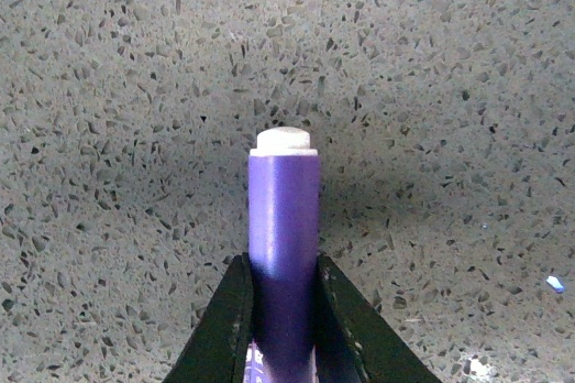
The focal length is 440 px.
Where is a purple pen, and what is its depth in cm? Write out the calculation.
Pixel: (284, 164)
Edges: (254, 283), (313, 284)
Size in pixels = sqrt((313 - 254)^2 + (284 - 283)^2) = 59 px
Actual size: about 1.2 cm
Distance = focal length * actual size / size in pixels = 440 * 1.2 / 59 = 8.9 cm
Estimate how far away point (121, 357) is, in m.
0.110
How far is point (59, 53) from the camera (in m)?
0.105
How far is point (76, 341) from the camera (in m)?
0.110
